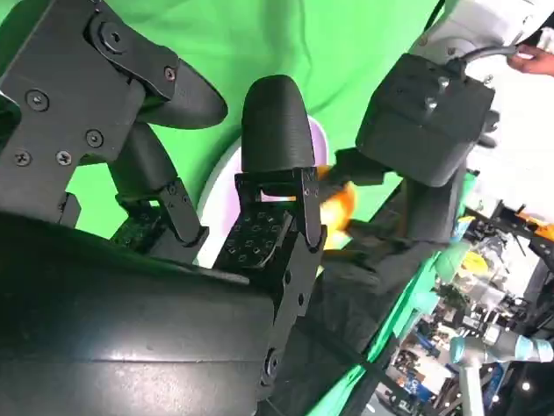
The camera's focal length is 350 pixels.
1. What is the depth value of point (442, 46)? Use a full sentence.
The range from the camera to point (442, 46) is 0.204 meters.
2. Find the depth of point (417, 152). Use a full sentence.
The picture puts point (417, 152) at a depth of 0.186 meters.
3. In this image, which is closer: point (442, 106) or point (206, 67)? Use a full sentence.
Of point (442, 106) and point (206, 67), nearest the camera position is point (442, 106).
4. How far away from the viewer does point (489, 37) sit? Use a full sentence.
The camera sees point (489, 37) at a depth of 0.190 meters.
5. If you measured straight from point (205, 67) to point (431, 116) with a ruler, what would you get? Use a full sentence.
The straight-line distance between point (205, 67) and point (431, 116) is 0.164 meters.
